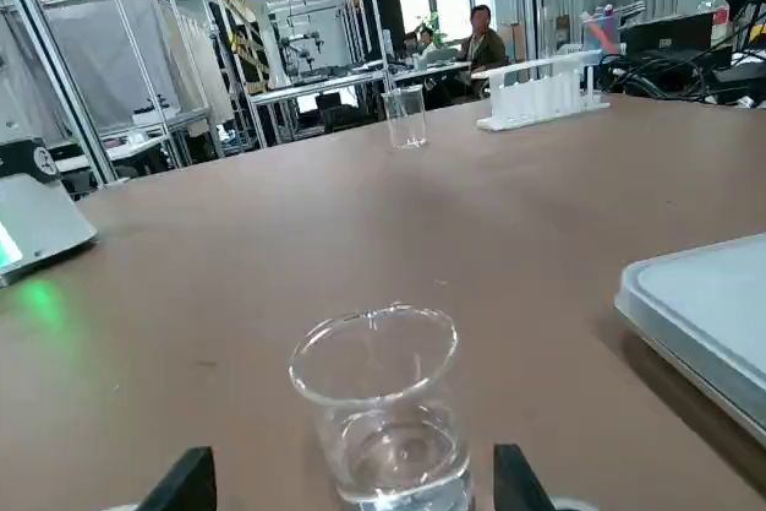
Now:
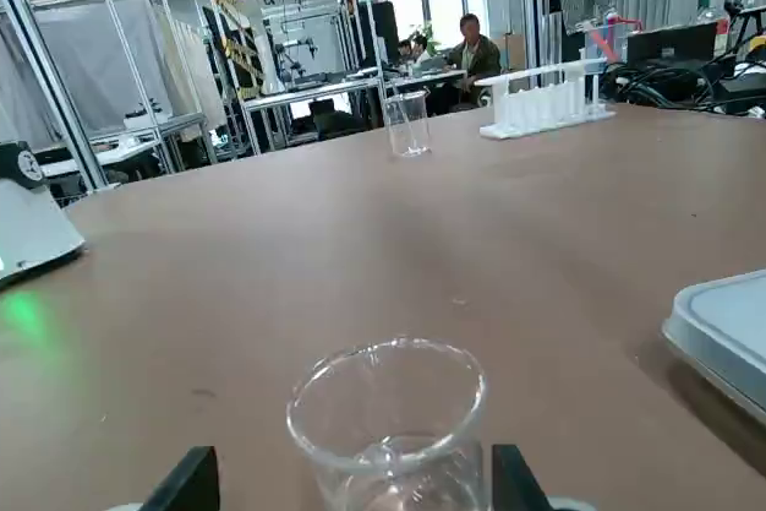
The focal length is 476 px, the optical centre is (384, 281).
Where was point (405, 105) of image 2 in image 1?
[403, 99]
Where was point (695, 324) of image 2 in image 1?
[639, 295]
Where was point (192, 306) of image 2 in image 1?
[197, 290]
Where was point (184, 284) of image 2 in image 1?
[190, 271]
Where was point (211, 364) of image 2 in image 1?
[213, 340]
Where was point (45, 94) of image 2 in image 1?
[57, 92]
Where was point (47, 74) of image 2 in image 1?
[57, 71]
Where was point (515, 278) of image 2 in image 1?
[495, 261]
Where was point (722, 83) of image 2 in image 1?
[715, 74]
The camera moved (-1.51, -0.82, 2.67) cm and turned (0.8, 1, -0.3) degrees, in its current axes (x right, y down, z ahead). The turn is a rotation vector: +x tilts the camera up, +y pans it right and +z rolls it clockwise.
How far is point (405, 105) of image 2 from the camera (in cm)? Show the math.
Same point in image 1: (403, 99)
Lens distortion: small
Without the rotation = (403, 99) rotated by (-0.8, -1, 0.3) degrees = (396, 107)
Parallax in x = 396 - 405 = -9 px, too small to triangulate
Depth ≈ 82.2 cm
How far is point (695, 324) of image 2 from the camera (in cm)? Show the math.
Same point in image 1: (639, 295)
Lens distortion: small
Without the rotation = (639, 295) rotated by (-0.8, -1, 0.3) degrees = (628, 303)
Parallax in x = 628 - 695 = -67 px
Pixels from centre = 628 - 384 = 244 px
Depth = (focal length · move right - pixels from centre · move ahead) / parallax = (476 · (-1.51) - 244 · 2.67) / (-67) = (-718.76 - 651.48) / (-67) = -1370.24 / (-67) = 20.5 cm
